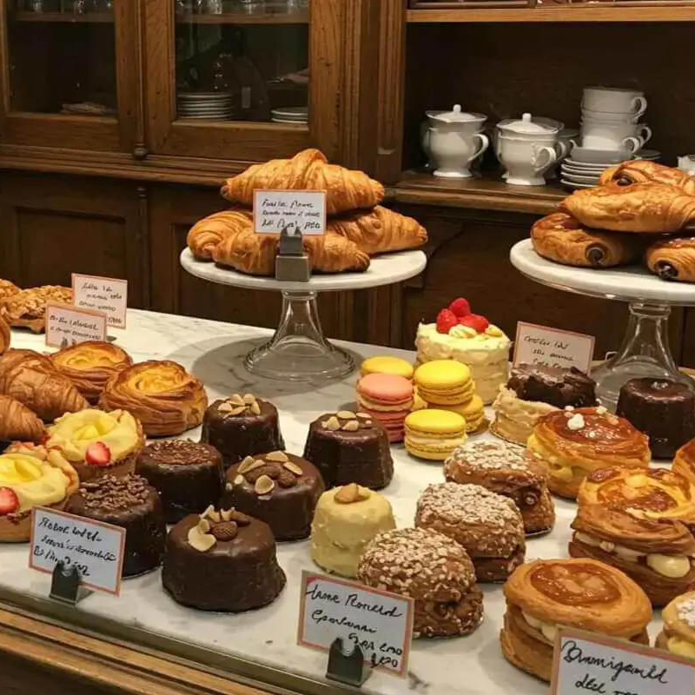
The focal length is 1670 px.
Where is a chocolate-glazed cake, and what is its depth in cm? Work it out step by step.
Location: (222, 563)
Endpoints: (165, 552), (283, 574)
Apparent size = sqrt((283 - 165)^2 + (574 - 552)^2) = 120 px
Actual size ≈ 8.3 cm
Depth = focal length * actual size / apparent size = 1670 * 8.3 / 120 = 115.5 cm
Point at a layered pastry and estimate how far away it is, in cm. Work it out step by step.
Location: (568, 607)
Endpoints: (505, 623), (645, 592)
Apparent size = sqrt((645 - 505)^2 + (623 - 592)^2) = 143 px
Actual size ≈ 9.3 cm
Depth = focal length * actual size / apparent size = 1670 * 9.3 / 143 = 108.6 cm
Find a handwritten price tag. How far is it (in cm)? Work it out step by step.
Location: (356, 620)
Endpoints: (301, 599), (410, 642)
Apparent size = sqrt((410 - 301)^2 + (642 - 599)^2) = 117 px
Actual size ≈ 7.6 cm
Depth = focal length * actual size / apparent size = 1670 * 7.6 / 117 = 108.5 cm
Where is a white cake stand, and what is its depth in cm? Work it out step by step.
Location: (302, 314)
Endpoints: (244, 357), (423, 268)
Apparent size = sqrt((423 - 244)^2 + (357 - 268)^2) = 200 px
Actual size ≈ 20.0 cm
Depth = focal length * actual size / apparent size = 1670 * 20.0 / 200 = 167.0 cm
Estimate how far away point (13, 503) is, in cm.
124.4
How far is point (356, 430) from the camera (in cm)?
133.0
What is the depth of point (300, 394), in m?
1.582
